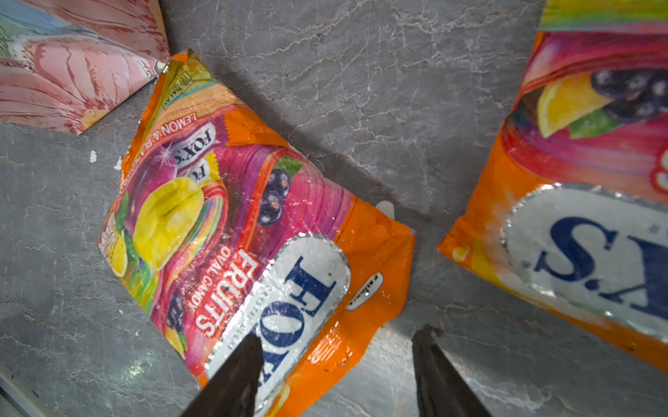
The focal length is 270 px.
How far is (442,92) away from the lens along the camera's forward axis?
0.120 m

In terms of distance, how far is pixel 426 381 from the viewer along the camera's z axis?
0.091 m

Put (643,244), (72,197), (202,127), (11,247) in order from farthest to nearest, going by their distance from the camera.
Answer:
(11,247)
(72,197)
(202,127)
(643,244)

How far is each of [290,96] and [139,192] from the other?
91 mm

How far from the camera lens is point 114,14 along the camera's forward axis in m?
0.146

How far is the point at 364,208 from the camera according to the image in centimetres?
11.8

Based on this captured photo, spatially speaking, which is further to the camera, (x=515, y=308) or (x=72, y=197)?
(x=72, y=197)

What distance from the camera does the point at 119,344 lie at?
0.654ft

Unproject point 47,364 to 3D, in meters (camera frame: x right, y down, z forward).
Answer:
(-0.241, 0.121, 0.231)

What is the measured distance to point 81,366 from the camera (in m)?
0.215

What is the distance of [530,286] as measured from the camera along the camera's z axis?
9.3 centimetres

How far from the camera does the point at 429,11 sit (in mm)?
120

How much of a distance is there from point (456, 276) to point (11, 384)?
38.7cm

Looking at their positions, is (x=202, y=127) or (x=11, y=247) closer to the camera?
(x=202, y=127)

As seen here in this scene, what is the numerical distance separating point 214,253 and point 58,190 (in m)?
0.197

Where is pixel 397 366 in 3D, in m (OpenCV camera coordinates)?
(0.030, 0.070, 0.133)

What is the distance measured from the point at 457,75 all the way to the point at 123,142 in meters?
0.216

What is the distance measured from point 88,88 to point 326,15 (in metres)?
0.154

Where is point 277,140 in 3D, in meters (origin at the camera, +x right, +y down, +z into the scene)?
(-0.027, -0.031, 0.130)

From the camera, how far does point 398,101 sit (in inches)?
4.98

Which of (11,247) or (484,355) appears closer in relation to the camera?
(484,355)

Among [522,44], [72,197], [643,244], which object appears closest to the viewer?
[643,244]

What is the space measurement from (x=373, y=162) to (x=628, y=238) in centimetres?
8.8
